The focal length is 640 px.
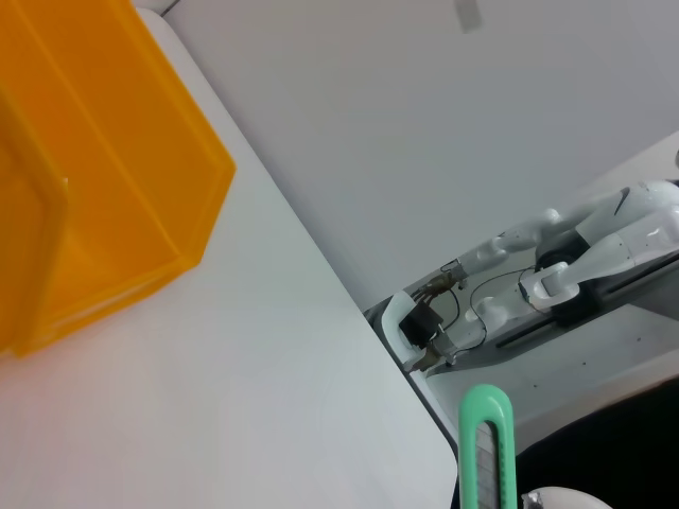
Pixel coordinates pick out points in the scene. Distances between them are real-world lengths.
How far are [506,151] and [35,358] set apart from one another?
48.8 centimetres

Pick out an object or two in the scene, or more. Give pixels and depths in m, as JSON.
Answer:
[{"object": "trash can", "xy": [94, 202], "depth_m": 0.404}]

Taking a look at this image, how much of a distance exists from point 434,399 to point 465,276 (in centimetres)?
52.2

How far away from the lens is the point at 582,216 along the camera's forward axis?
2.064m

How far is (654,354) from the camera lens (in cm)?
188.4

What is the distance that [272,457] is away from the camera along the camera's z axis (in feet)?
1.541

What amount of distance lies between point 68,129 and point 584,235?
177.1cm

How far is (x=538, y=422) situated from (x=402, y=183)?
5.481 ft

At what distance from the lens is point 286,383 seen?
1.753 feet

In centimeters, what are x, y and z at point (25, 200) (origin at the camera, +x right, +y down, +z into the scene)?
(-12.5, -2.3, 26.7)

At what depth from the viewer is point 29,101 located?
1.321ft

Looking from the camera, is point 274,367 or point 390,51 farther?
point 390,51

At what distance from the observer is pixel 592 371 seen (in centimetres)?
192.6

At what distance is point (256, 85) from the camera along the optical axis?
71.3 centimetres

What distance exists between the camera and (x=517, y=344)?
2.025 m

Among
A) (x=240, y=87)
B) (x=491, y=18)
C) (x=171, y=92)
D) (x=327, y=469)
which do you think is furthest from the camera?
(x=240, y=87)

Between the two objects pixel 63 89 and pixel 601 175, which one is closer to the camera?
pixel 63 89

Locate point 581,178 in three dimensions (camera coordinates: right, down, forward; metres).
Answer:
(0.250, -0.079, 0.654)
